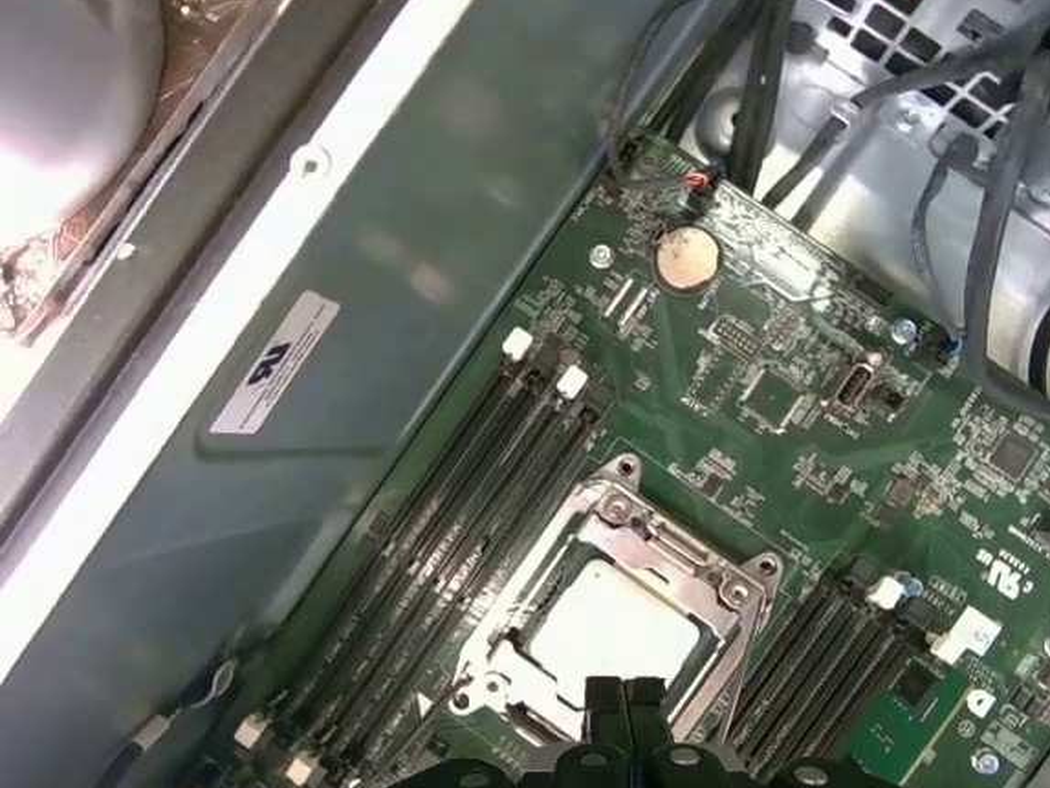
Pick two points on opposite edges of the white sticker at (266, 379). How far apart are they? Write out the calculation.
Real size ≈ 3.0 cm
Opposite edges: (230, 433), (323, 297)
Size in the image = √((323 - 230)² + (433 - 297)²) = 165 px
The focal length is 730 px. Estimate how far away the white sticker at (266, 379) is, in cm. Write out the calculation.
Depth = focal length · real size / size in the image = 730 · 3.0 / 165 = 13.3 cm
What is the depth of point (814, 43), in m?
0.249
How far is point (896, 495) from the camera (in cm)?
23.2
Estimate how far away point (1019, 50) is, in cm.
18.3
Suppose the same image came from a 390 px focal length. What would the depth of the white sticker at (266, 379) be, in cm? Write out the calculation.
Depth = focal length · real size / size in the image = 390 · 3.0 / 165 = 7.1 cm
